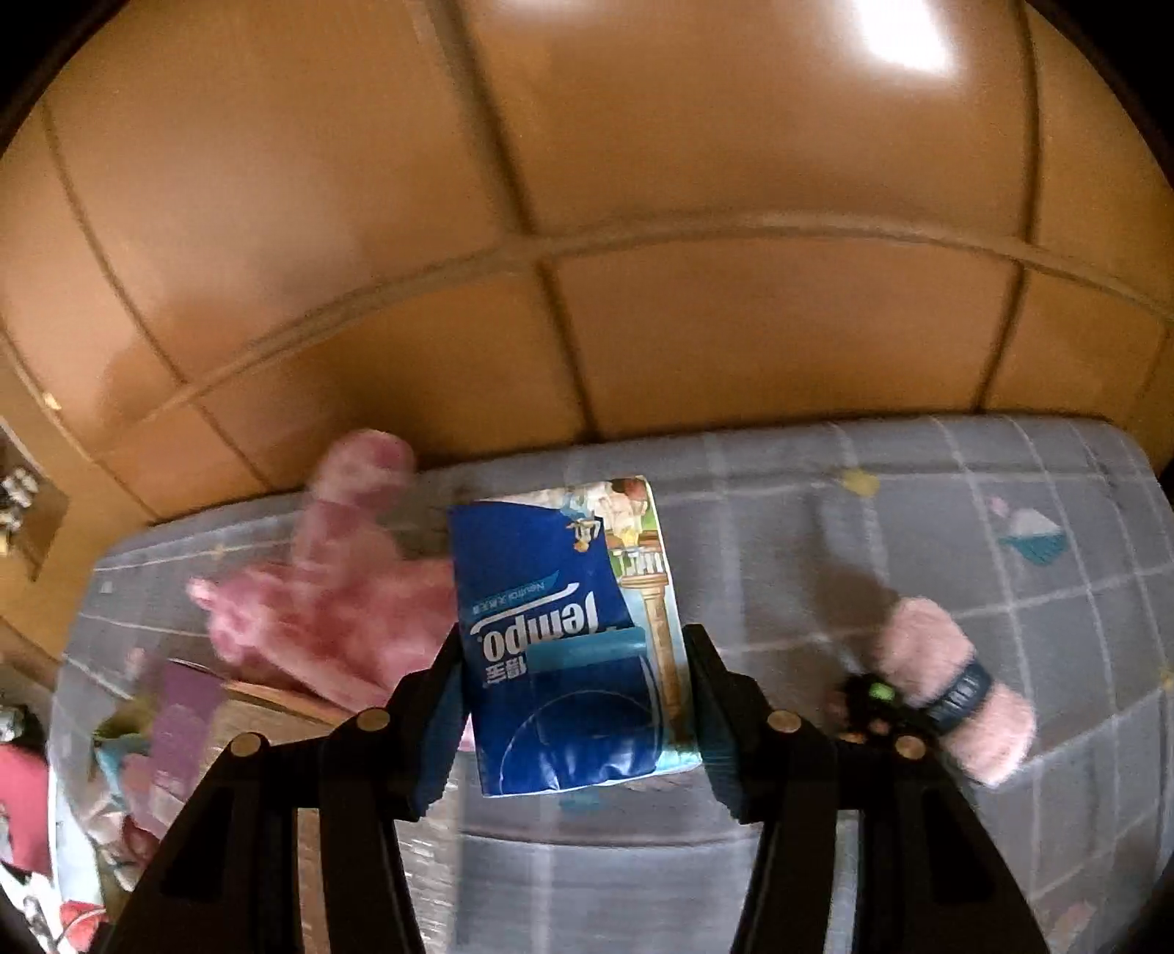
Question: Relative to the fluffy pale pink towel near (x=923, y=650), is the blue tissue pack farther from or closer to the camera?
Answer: Closer.

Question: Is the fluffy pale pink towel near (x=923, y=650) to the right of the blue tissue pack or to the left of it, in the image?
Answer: Right.

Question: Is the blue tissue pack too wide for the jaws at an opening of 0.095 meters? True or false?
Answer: False.

